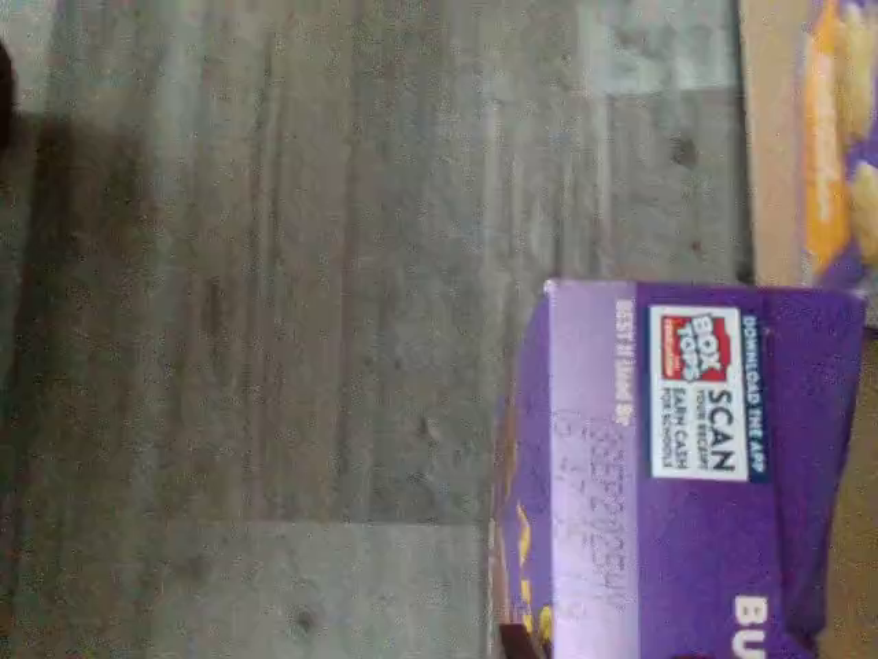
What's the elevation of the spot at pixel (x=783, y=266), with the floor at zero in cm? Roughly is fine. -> Around 7 centimetres.
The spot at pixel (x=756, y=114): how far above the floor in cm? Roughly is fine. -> Around 7 centimetres.
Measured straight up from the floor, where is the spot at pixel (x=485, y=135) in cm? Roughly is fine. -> Around 0 centimetres.
